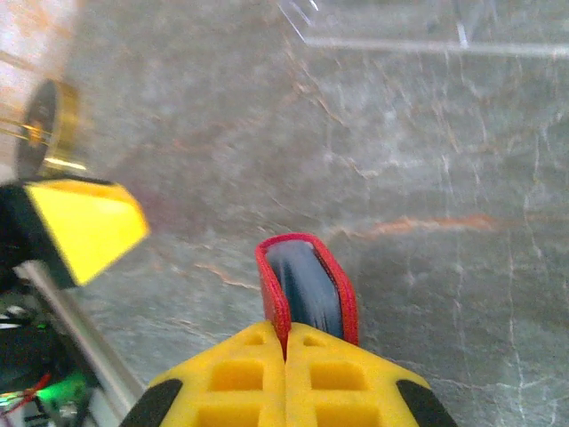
Camera-to-spot at column 531, row 40 range? A rough figure will do. Reply in plain English. By my estimate, the spot at column 531, row 40 is 6 inches from the camera.
Does the spot at column 396, row 344 or the spot at column 520, row 253 sit farther from the camera? Reply in plain English. Of the spot at column 396, row 344 and the spot at column 520, row 253, the camera is farther from the spot at column 396, row 344.
Which has the larger depth value, the spot at column 308, row 258 or the spot at column 179, row 123? Reply in plain English. Between the spot at column 179, row 123 and the spot at column 308, row 258, the one that lies farther from the camera is the spot at column 179, row 123.
Give me the depth of the spot at column 512, row 179. A rough figure will do. Reply in plain English. The estimated depth of the spot at column 512, row 179 from the camera is 6 inches.
Is it more than 2 inches from the camera to the spot at column 541, row 277? Reply YES or NO. YES
What distance separates the spot at column 512, row 179 from the spot at column 396, row 344? A rough figure will do. Reply in plain English. As the crow flies, the spot at column 512, row 179 to the spot at column 396, row 344 is 3 inches.
